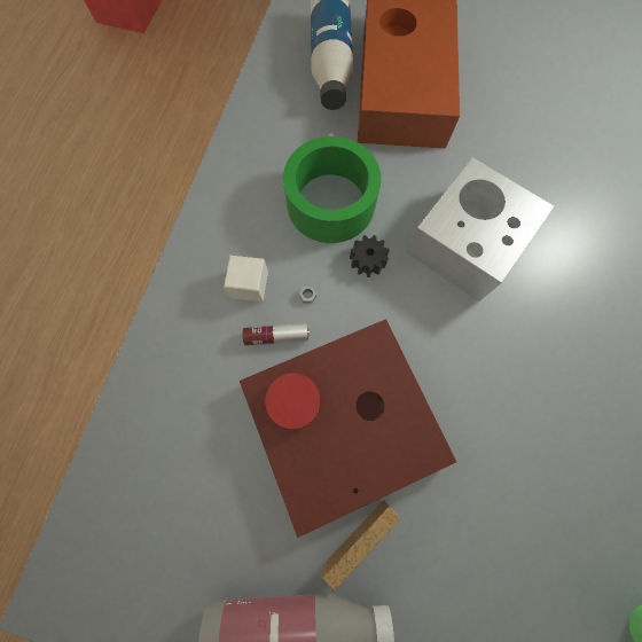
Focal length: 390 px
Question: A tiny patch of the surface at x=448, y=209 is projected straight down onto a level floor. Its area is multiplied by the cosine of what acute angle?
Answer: 0°

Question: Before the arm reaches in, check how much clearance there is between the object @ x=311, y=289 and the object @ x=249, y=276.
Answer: 3.8 cm

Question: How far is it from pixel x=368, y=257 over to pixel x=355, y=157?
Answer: 10.8 cm

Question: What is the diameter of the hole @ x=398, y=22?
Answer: 4.4 cm

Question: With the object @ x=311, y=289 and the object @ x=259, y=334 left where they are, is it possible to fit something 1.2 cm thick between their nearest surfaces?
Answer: yes

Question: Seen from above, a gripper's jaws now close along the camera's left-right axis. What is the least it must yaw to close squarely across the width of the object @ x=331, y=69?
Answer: 1°

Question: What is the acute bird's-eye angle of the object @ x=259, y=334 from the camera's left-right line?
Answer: 4°

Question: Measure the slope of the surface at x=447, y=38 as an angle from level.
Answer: 0°

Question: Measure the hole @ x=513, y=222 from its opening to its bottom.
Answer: 1.3 cm

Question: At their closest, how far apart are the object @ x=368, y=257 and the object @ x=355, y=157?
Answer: 1.1 cm

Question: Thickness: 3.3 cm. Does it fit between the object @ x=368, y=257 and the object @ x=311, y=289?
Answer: yes

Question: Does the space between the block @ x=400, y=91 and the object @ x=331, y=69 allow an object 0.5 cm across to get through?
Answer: yes

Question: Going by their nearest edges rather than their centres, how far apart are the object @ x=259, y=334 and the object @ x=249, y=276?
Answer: 3.0 cm

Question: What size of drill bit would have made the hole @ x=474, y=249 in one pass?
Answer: 1.6 cm

